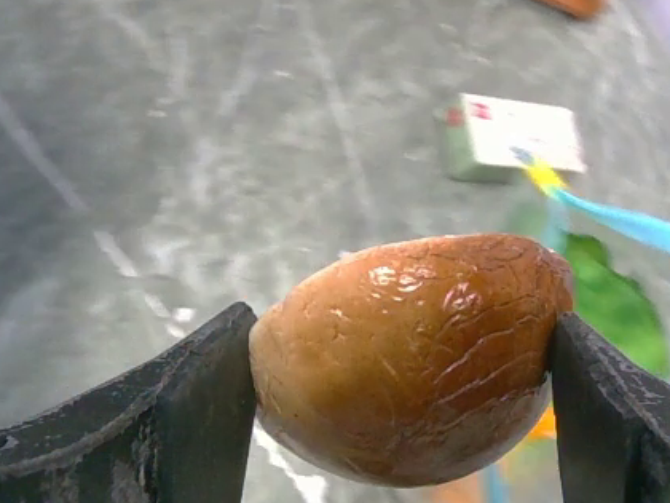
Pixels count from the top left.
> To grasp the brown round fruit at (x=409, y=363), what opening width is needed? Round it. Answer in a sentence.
In reality, the brown round fruit at (x=409, y=363) is 2 in wide.
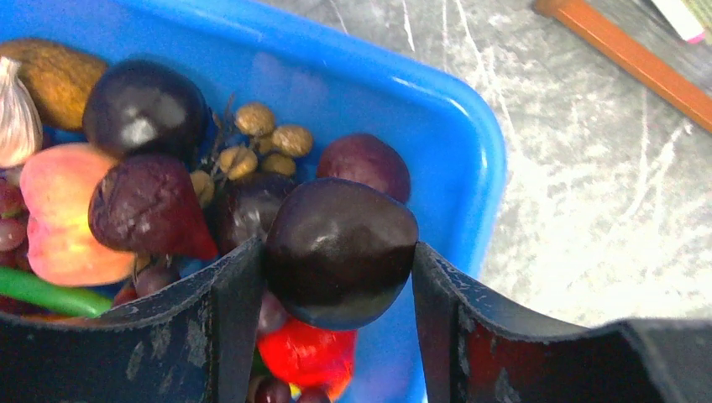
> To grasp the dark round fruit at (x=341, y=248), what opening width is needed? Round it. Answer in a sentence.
In reality, the dark round fruit at (x=341, y=248) is 2 in wide.
